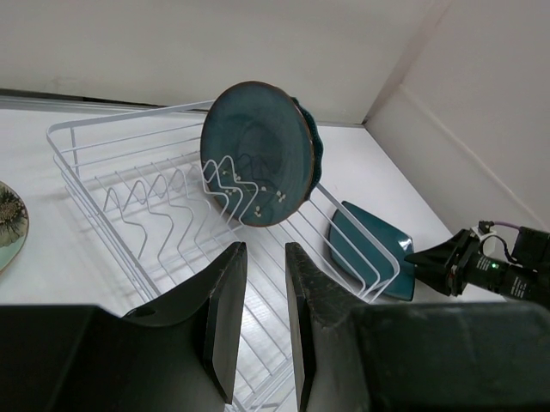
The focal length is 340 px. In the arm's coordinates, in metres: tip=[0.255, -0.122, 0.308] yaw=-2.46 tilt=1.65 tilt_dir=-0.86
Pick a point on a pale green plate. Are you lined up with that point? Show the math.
Pale green plate: at (14, 215)
Going straight down, the gripper lands at: (160, 411)
Gap right in the picture ≈ -0.219 m
Gap up in the picture ≈ 0.183 m
Picture right, in the arm's axes = (cos(yaw), sin(yaw)) = (cos(-2.46), sin(-2.46)) = (-0.777, -0.630)
Picture up, in the arm's axes = (-sin(yaw), cos(yaw)) = (0.630, -0.777)
Move = gap right × picture right + gap up × picture up = -0.219 × (-0.777, -0.630) + 0.183 × (0.630, -0.777) = (0.285, -0.004) m
New position = tip + move = (0.255, -0.122) + (0.285, -0.004) = (0.540, -0.126) m
Length of the move = √(0.285² + (-0.004)²) = 0.285 m
Lined up (within 0.02 m)? 0.285 ≥ 0.02, so no
